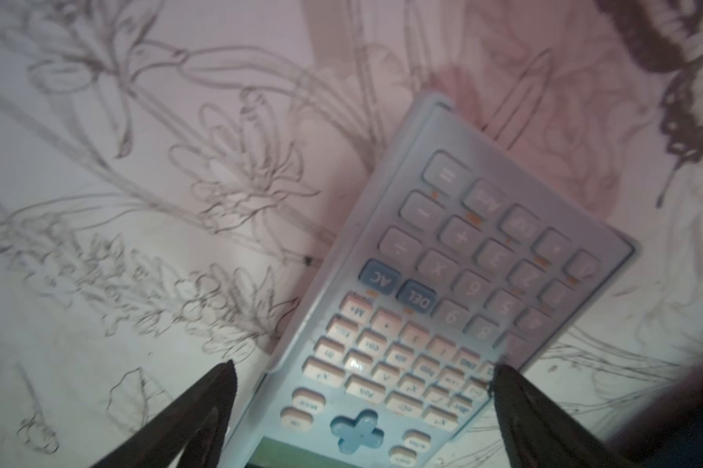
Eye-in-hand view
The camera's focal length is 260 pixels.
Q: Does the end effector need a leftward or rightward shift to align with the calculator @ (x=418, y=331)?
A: right
